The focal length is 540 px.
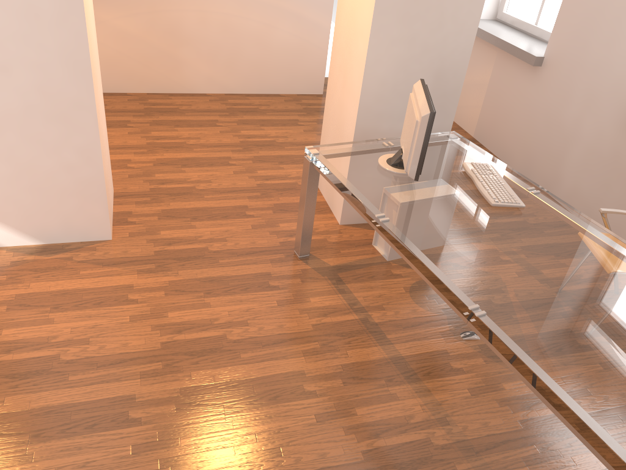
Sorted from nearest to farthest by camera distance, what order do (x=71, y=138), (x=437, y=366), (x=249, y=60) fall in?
(x=437, y=366) → (x=71, y=138) → (x=249, y=60)

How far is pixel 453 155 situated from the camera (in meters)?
3.23

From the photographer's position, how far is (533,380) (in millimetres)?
1816

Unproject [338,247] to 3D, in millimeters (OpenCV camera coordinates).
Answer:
(170, 84, 3628)

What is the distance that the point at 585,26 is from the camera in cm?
406

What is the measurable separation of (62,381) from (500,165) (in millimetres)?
2595

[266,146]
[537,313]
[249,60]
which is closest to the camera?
[537,313]

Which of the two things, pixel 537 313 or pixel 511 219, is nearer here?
pixel 537 313

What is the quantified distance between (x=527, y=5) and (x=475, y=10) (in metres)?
2.90

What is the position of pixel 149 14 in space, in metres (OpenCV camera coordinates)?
(-1.57, -2.10, 5.19)

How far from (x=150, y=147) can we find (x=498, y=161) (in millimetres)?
2823

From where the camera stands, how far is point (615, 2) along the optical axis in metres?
3.79

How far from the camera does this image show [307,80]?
600 centimetres

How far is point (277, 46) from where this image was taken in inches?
224

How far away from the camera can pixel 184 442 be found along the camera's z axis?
230 centimetres

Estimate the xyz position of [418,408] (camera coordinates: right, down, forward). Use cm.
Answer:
(50, 82, 258)

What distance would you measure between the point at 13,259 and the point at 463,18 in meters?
3.02

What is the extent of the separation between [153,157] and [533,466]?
3471mm

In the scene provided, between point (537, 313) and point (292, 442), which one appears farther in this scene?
point (292, 442)

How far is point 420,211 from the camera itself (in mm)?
2634

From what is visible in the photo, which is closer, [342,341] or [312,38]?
[342,341]

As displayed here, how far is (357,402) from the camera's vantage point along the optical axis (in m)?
2.57

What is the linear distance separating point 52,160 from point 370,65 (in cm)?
192
